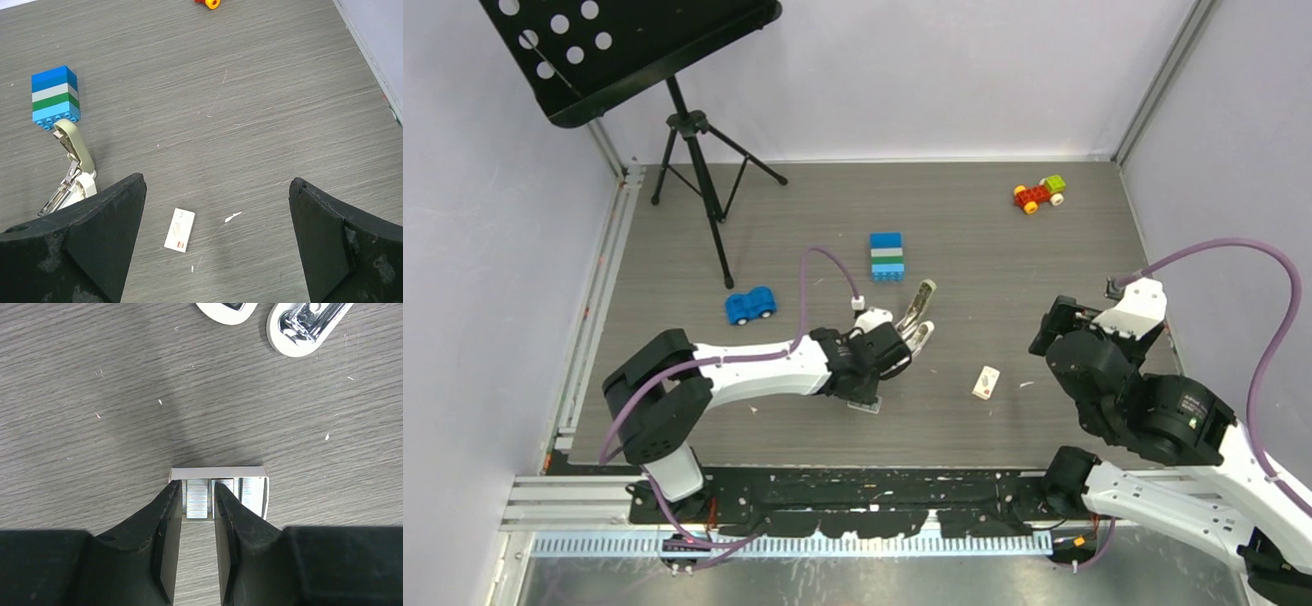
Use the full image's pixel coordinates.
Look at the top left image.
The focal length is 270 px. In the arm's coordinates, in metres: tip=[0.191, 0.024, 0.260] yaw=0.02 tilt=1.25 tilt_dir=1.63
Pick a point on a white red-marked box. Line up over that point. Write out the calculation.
White red-marked box: pixel (180, 230)
Spot straight below the gripper: (239, 229)
Gap right in the picture ≈ -0.081 m
Gap up in the picture ≈ -0.003 m
Picture right, in the arm's axes = (cos(yaw), sin(yaw)) = (cos(0.02), sin(0.02)) = (1.000, 0.020)
Picture up, in the arm's axes = (-sin(yaw), cos(yaw)) = (-0.020, 1.000)
Move = gap right × picture right + gap up × picture up = -0.081 × (1.000, 0.020) + (-0.003) × (-0.020, 1.000) = (-0.081, -0.005) m
Target = tip + move = (0.191, 0.024) + (-0.081, -0.005) = (0.110, 0.019) m
Distance to move = √((-0.081)² + (-0.005)²) = 0.081 m
Lined up to begin with (within 0.02 m)? 0.081 ≥ 0.02, so no
